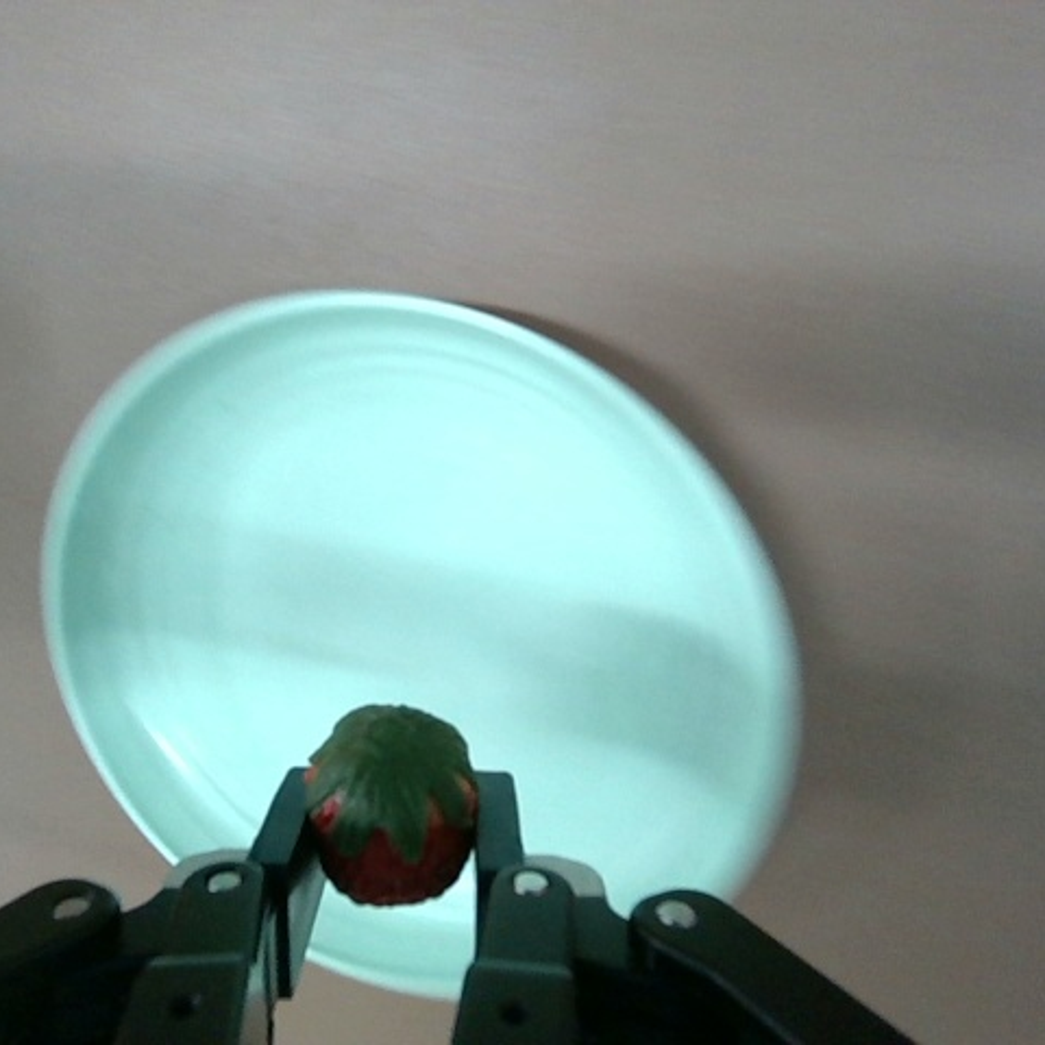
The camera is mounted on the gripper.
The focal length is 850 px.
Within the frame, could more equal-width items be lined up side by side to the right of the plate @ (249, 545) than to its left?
yes

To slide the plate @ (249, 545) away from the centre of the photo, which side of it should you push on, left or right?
right

